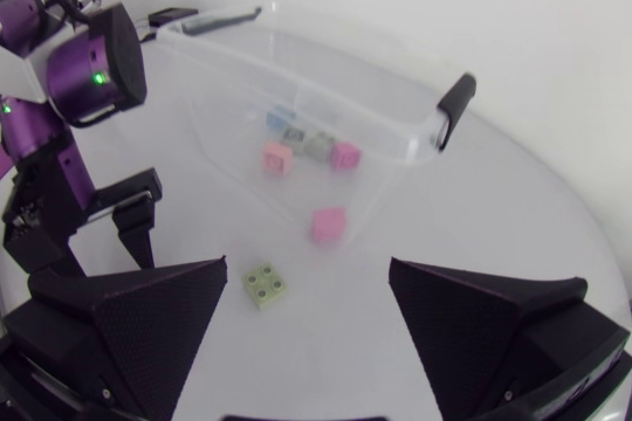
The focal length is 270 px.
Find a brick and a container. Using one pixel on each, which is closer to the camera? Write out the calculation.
Brick: pixel (263, 284), depth: about 22.4 cm
Container: pixel (297, 87), depth: about 13.6 cm
Comparison: 13.6 < 22.4
Closer: container
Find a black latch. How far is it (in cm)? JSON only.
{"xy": [455, 96], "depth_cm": 14.6}
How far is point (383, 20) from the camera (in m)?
0.515
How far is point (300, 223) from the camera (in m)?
0.291
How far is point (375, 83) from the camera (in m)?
0.281
